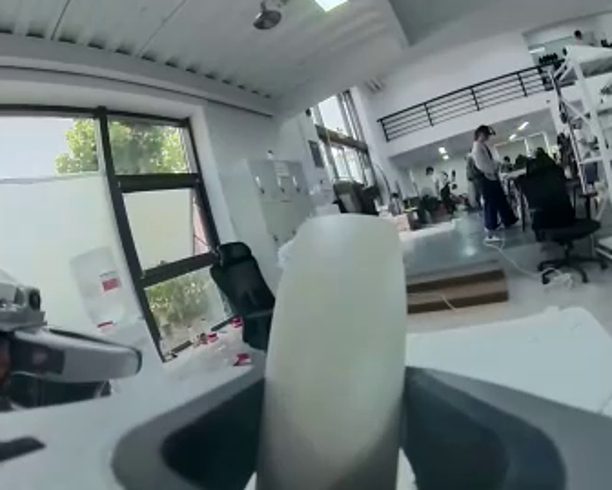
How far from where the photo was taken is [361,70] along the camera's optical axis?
279.8 centimetres

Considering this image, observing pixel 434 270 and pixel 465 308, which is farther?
pixel 434 270

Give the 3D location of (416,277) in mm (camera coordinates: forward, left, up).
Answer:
(2924, -1230, -376)

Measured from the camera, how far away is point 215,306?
286.4 cm

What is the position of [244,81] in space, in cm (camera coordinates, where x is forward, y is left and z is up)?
(291.2, 74.2, 188.9)

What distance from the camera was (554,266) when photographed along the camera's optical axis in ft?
6.690

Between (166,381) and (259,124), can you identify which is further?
(259,124)

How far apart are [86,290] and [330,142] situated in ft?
14.415

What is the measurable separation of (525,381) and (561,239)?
2371mm

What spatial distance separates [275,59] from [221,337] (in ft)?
9.145

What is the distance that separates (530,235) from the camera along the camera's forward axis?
259.0cm

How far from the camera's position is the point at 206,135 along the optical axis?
104.87 inches

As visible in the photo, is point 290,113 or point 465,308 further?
point 290,113

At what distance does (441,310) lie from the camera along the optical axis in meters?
2.317

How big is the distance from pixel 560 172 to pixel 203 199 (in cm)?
364.7

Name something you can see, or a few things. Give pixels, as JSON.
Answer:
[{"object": "handset", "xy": [330, 449]}]

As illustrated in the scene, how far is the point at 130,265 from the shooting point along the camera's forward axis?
208.9cm

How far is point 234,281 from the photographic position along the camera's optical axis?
6.657ft
